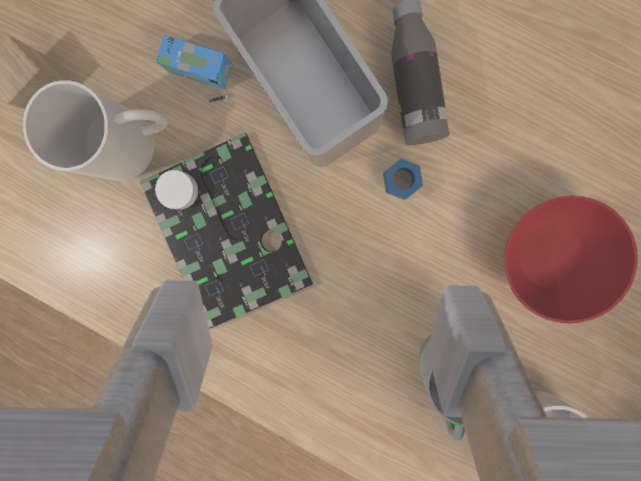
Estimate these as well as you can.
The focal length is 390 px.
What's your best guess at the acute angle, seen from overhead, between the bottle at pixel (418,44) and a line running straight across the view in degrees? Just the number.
80
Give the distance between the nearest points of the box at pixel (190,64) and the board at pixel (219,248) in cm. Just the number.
5.7
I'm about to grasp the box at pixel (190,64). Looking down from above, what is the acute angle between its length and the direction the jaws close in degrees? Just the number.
17
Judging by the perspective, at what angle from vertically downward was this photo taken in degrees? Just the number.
5
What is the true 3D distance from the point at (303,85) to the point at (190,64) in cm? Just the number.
12.4
